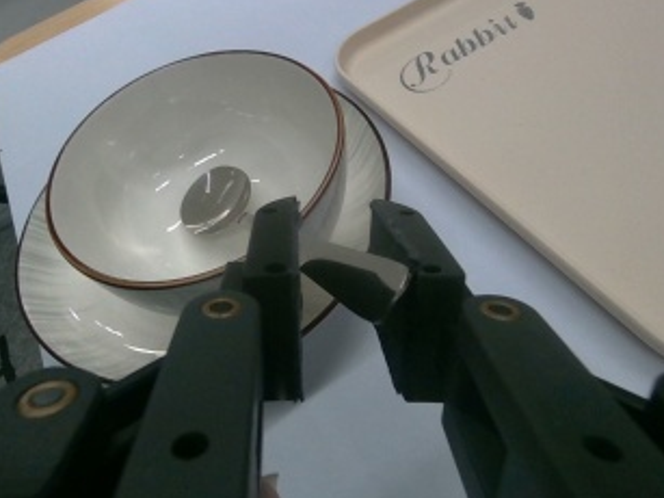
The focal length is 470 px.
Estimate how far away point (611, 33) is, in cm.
26.5
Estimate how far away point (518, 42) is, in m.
0.277
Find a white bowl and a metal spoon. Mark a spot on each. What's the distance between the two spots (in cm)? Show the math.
White bowl: pixel (137, 174), depth ~ 21.2 cm
Metal spoon: pixel (215, 198), depth ~ 21.3 cm
Gap across the image ~ 3.7 cm
Depth gap = 21.3 - 21.2 = 0.1 cm
Distance = sqrt(gap across the image**2 + depth gap**2) = sqrt(3.7**2 + 0.1**2) = 3.7 cm
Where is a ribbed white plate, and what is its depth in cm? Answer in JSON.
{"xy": [70, 306], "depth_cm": 21.0}
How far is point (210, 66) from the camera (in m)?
0.207
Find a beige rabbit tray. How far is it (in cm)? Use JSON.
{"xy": [604, 154], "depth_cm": 22.2}
